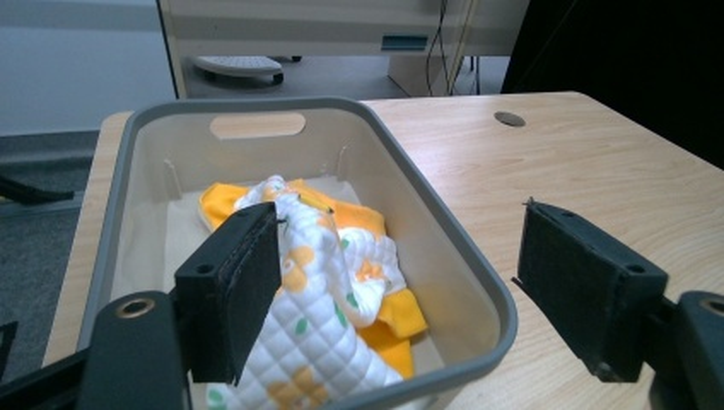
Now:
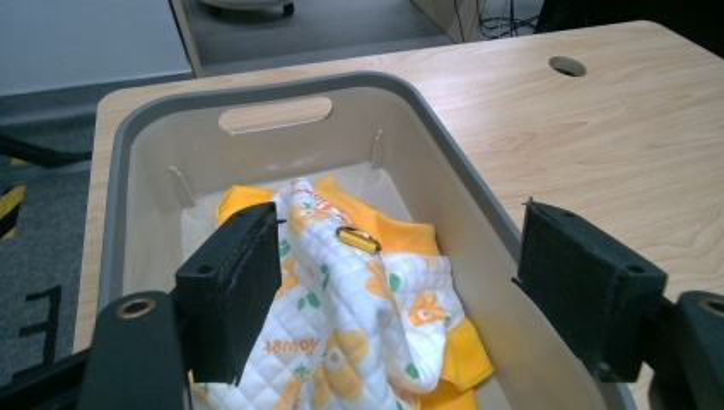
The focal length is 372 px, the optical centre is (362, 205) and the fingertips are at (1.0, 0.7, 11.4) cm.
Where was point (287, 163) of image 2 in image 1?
[264, 170]
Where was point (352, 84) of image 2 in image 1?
[323, 105]
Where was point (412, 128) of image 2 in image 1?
[369, 141]
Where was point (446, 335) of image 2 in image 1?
[387, 294]
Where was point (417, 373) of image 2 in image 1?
[356, 304]
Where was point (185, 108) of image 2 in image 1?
[184, 111]
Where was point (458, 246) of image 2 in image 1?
[404, 233]
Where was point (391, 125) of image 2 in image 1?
[354, 142]
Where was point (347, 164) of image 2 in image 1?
[316, 176]
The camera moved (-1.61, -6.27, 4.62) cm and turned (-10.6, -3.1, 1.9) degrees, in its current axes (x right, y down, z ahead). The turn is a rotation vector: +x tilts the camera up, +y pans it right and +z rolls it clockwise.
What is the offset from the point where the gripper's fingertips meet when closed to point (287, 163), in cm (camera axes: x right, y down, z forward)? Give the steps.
In image 1: (264, 170)
Lens distortion: small
Without the rotation = (264, 170) rotated by (10.6, 3.1, -1.9) degrees = (280, 103)
Parallax in y = 103 − 163 = -60 px
Pixels from centre = 103 − 205 = -102 px
Depth = (focal length × move down − pixels from centre × move ahead) / parallax = (372 × (-6.27) − (-102) × 4.62) / (-60) = (-2332.44 − (-471.24)) / (-60) = -1861.2 / (-60) = 31.0 cm
Right of the camera = (x − centre x) × depth / focal length = (287 − 362) × 31.0 / 372 = -6.2 cm
Down from the camera = (y − centre y) × depth / focal length = (163 − 205) × 31.0 / 372 = -3.5 cm
From the fingertips = (right, down, depth) − fingertips = (-6.2, -3.5, 31.0) − (1.0, 0.7, 11.4) = (-7.2, -4.2, 19.6) cm
Would closing now pinch that exact spot? no
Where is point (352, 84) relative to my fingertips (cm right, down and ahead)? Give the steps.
In image 1: (323, 105)
Lens distortion: small
Without the rotation = (323, 105) rotated by (10.6, 3.1, -1.9) degrees = (337, 28)
Parallax in y = 28 − 84 = -56 px
Pixels from centre = 28 − 205 = -177 px
Depth = (focal length × move down − pixels from centre × move ahead) / parallax = (372 × (-6.27) − (-177) × 4.62) / (-56) = (-2332.44 − (-817.74)) / (-56) = -1514.7 / (-56) = 27.0 cm
Right of the camera = (x − centre x) × depth / focal length = (352 − 362) × 27.0 / 372 = -0.7 cm
Down from the camera = (y − centre y) × depth / focal length = (84 − 205) × 27.0 / 372 = -8.8 cm
From the fingertips = (right, down, depth) − fingertips = (-0.7, -8.8, 27.0) − (1.0, 0.7, 11.4) = (-1.7, -9.5, 15.6) cm
Would closing now pinch that exact spot? no
